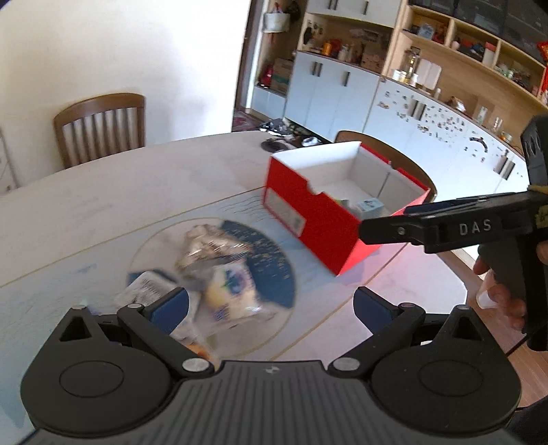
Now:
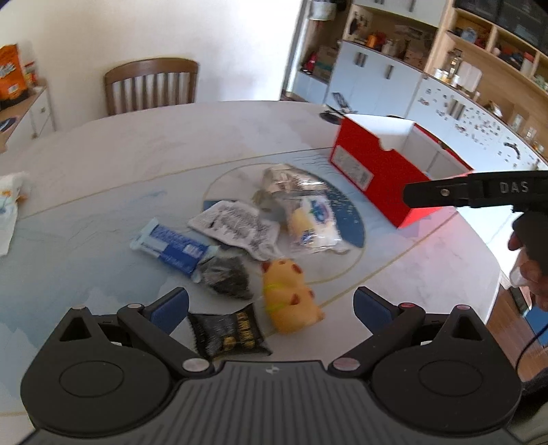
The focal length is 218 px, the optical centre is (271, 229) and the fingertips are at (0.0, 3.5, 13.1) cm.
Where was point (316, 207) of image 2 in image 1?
[231, 278]
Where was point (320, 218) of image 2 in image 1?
[235, 289]
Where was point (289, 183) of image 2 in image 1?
[205, 251]
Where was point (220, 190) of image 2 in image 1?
[145, 259]
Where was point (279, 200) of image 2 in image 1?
[195, 272]
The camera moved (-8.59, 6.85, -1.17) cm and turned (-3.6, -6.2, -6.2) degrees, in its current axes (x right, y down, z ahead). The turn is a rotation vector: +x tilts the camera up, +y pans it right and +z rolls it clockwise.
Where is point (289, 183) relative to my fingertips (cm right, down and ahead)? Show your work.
Same point in image 1: (205, 251)
Lens distortion: small
Without the rotation = (205, 251) rotated by (3.6, 6.2, 6.2) degrees = (229, 231)
Shift in x = 229 - 289 = -60 px
Pixels from centre = 229 - 271 = -42 px
Depth = (focal length * move right - pixels from centre * move ahead) / shift = (218 * (-8.59) - (-42) * (-1.17)) / (-60) = (-1872.62 - 49.14) / (-60) = -1921.76 / (-60) = 32.0 cm
Right of the camera ≈ 2.8 cm
Down from the camera ≈ -6.8 cm
From the fingertips = (right, down, depth) - fingertips = (2.8, -6.8, 32.0) - (0.0, 3.5, 13.1) = (2.8, -10.3, 18.9) cm
Would the fingertips close on that exact spot? no
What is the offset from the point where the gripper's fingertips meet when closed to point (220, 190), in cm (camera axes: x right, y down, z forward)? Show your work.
Same point in image 1: (145, 259)
Lens distortion: too large to triangulate
Depth ≈ 33.4 cm
Right of the camera ≈ -8.0 cm
Down from the camera ≈ -6.1 cm
From the fingertips = (right, down, depth) - fingertips = (-8.0, -6.1, 33.4) - (0.0, 3.5, 13.1) = (-8.0, -9.6, 20.3) cm
Would the fingertips close on that exact spot? no
